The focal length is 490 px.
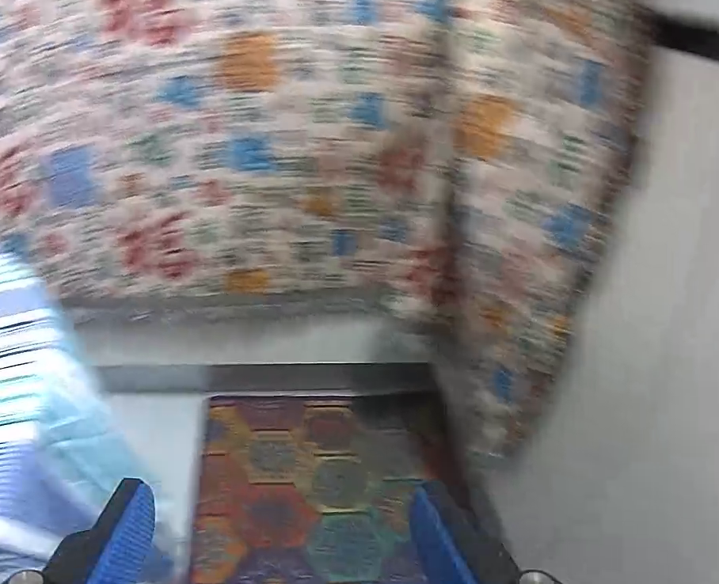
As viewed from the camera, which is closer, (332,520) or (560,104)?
(560,104)

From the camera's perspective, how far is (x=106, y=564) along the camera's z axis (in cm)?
7.1

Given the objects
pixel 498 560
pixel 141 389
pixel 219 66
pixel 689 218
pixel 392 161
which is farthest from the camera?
pixel 141 389

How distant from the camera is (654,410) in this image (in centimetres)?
38.6

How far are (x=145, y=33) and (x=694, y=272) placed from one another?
658 mm

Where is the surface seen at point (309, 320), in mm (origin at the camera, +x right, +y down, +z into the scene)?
(-87, 50, 844)

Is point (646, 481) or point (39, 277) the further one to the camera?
point (39, 277)

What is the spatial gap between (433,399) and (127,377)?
63.6cm

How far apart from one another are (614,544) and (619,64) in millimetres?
465

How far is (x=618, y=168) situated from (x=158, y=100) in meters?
0.554

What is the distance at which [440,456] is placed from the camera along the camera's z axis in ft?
2.896

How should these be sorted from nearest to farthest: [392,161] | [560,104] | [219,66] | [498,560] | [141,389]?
[498,560] < [560,104] < [219,66] < [392,161] < [141,389]

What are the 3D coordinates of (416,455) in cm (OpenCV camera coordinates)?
(11.4, 30.3, 87.6)

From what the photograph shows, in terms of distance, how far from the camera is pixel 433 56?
0.634 meters

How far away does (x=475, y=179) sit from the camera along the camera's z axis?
589 millimetres

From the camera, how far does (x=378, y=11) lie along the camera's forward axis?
0.582 meters

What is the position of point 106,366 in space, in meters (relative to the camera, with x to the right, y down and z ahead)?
(-0.474, 0.134, 0.820)

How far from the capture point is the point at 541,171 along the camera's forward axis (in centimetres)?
49.8

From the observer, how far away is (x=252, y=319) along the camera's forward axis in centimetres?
82.3

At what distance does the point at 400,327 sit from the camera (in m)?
0.766

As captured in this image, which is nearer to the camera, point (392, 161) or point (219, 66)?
point (219, 66)

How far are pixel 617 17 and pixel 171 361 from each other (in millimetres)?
866

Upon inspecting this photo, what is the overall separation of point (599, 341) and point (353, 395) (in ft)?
1.972
